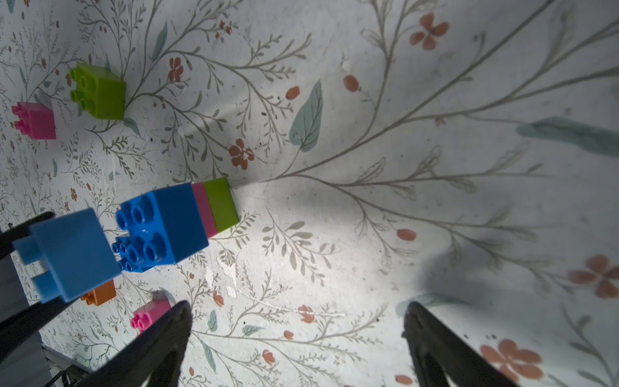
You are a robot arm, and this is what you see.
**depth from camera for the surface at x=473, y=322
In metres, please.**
0.098 metres.

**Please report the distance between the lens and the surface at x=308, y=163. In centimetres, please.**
12.0 centimetres.

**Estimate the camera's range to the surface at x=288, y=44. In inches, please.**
4.4 inches.

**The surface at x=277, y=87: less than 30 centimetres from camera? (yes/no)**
Yes.

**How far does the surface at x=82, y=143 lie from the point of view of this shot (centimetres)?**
23.5 centimetres.

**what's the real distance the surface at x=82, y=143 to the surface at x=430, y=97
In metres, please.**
0.325 metres.

